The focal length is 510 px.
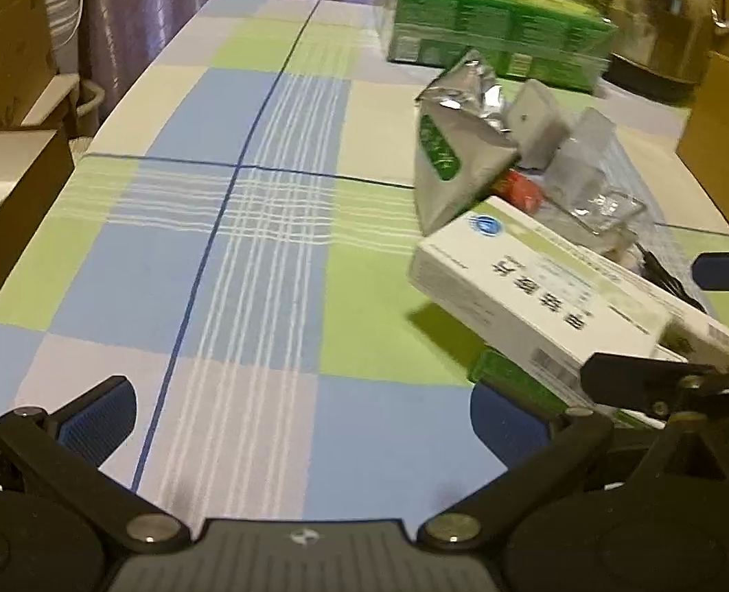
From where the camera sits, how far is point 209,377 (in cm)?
23.7

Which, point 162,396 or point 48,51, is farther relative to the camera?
point 48,51

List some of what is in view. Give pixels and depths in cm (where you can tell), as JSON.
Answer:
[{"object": "green box", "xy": [527, 380]}, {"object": "green multipack", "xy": [493, 20], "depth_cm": 48.3}, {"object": "top white box", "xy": [541, 301], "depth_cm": 22.3}, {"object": "steel kettle", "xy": [657, 13], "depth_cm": 52.8}]

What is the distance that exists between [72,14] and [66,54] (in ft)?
0.405

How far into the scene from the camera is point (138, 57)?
1.405 m

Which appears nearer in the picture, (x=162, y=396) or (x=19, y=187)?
(x=162, y=396)

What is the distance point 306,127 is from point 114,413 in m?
0.334

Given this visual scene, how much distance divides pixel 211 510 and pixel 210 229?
17.9cm

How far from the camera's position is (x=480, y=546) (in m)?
0.061

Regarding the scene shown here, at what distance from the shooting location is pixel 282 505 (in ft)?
0.656

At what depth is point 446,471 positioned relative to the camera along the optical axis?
0.727 feet

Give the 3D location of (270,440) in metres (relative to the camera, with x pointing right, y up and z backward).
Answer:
(-0.041, -0.065, -0.221)

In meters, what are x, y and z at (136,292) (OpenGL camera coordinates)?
(-0.126, 0.001, -0.266)

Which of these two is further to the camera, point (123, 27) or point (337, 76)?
point (123, 27)

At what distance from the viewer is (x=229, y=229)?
31.3 cm

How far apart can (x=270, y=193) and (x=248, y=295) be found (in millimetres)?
95

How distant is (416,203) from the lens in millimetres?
352

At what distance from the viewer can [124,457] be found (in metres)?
0.201
